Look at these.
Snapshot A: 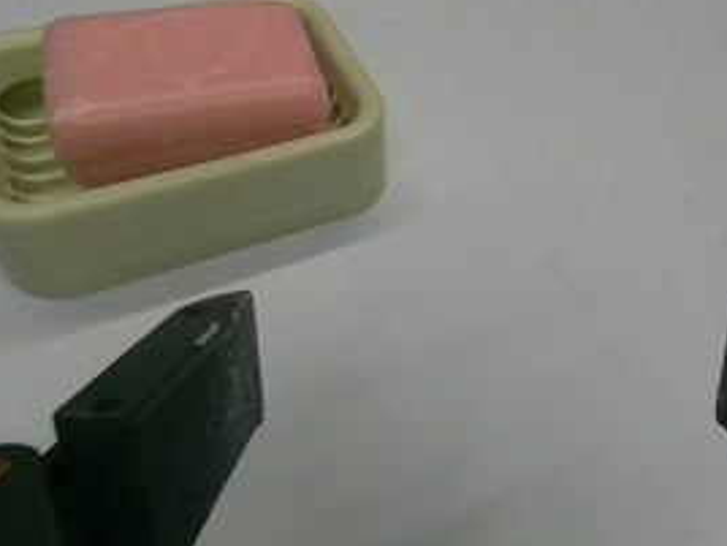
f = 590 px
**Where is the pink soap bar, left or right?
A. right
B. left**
B.

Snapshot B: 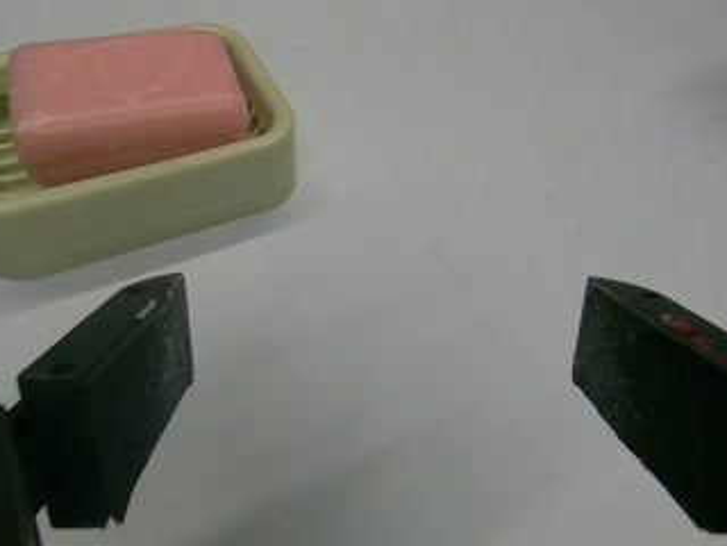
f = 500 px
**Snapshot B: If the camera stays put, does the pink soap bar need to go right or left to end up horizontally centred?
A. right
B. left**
A.

